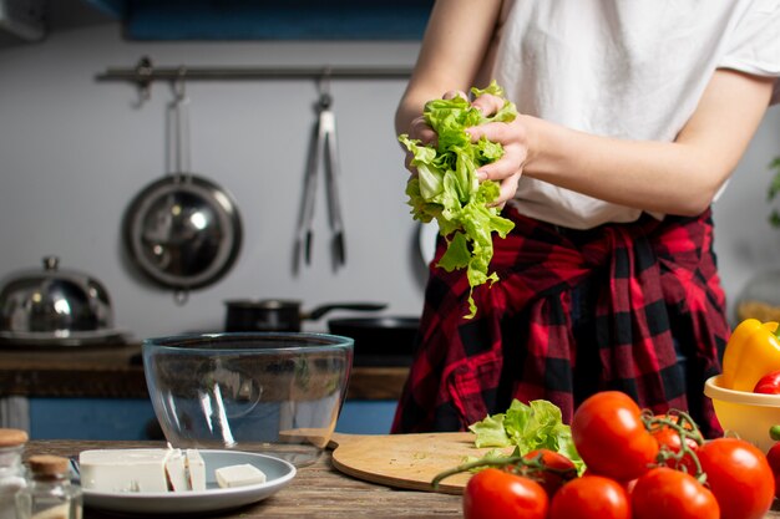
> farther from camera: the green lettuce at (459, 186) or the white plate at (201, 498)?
The green lettuce is further away.
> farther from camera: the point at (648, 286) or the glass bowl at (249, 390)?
The point at (648, 286) is further away.
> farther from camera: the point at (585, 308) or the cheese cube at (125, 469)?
The point at (585, 308) is further away.
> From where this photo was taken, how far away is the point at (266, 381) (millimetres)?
The point at (266, 381) sits about 1470 mm away.
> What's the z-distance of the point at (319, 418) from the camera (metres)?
It's about 1.520 m away.
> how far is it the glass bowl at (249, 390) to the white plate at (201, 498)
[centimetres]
16.1 cm
